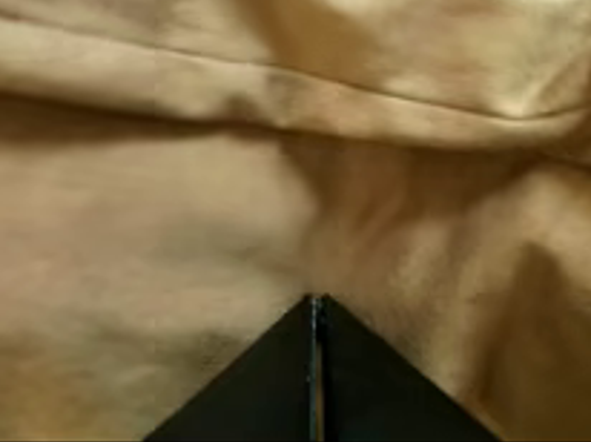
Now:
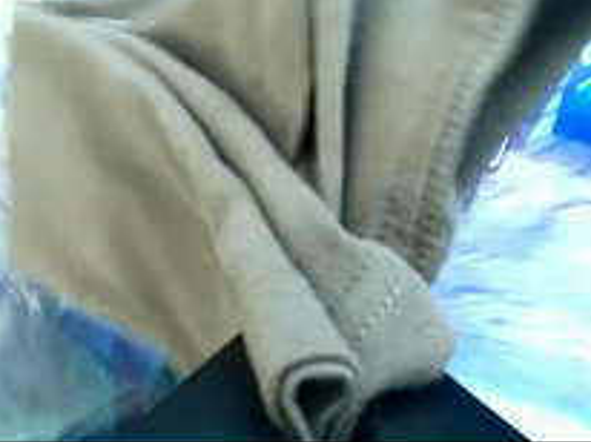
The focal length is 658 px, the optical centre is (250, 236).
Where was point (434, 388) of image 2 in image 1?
on the gripper
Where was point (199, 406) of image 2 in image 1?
on the gripper
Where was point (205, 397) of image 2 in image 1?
on the gripper
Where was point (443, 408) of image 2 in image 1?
on the gripper
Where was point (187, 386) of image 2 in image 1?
on the gripper
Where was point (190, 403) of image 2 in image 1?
on the gripper
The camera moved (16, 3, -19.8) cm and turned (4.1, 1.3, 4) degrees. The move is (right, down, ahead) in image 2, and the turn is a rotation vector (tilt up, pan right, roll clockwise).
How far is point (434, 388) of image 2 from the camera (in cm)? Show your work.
In image 1: it moves with the camera, so can't triangulate
Depth ≈ 11.2 cm
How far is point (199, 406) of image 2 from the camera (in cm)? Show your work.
In image 1: it moves with the camera, so can't triangulate
Depth ≈ 10.7 cm
